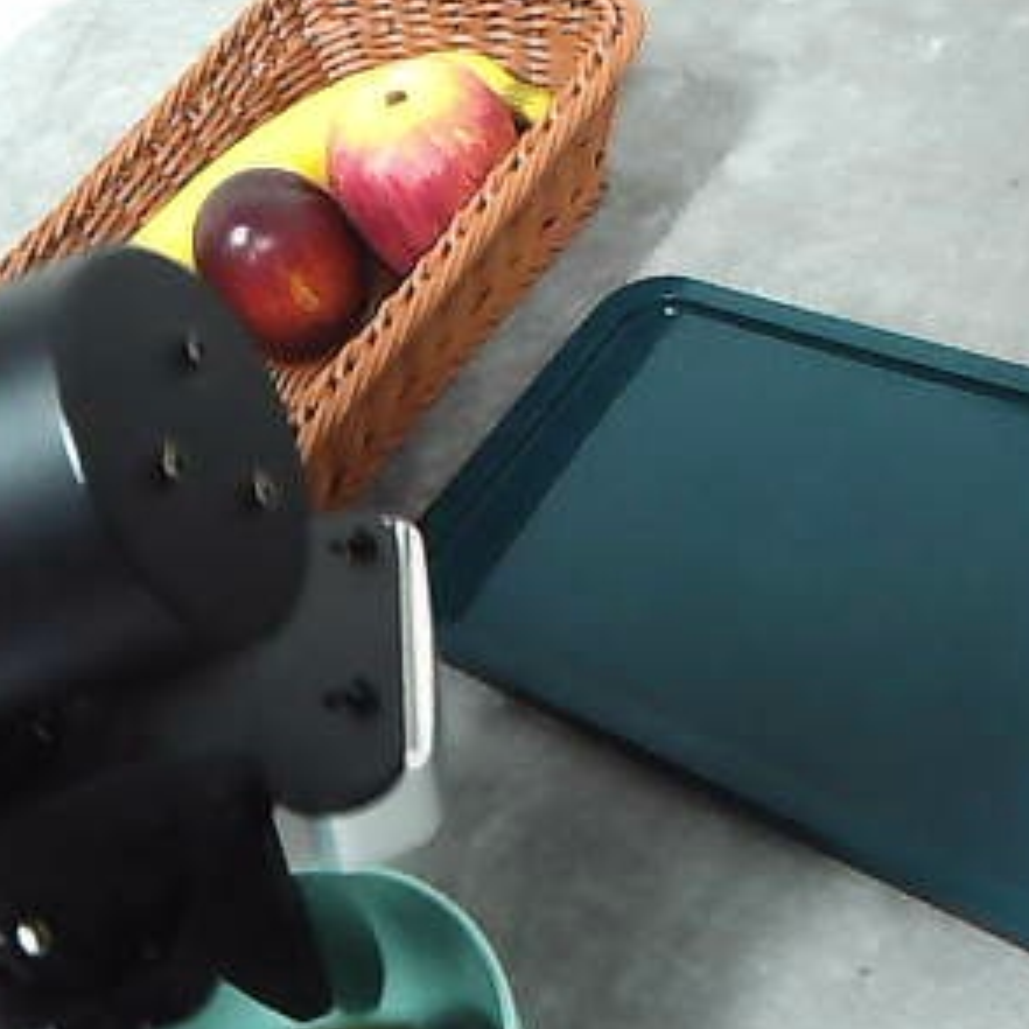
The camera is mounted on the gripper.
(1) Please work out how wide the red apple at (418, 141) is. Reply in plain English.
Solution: The width across the red apple at (418, 141) works out to 6.5 centimetres.
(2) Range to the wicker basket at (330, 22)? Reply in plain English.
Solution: From the lens, the wicker basket at (330, 22) is about 66.1 centimetres away.
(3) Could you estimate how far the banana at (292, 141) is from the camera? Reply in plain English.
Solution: The depth of the banana at (292, 141) is 59.5 centimetres.
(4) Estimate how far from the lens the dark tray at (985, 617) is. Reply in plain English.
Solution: Along the camera's viewing axis, the dark tray at (985, 617) is 42.4 centimetres out.
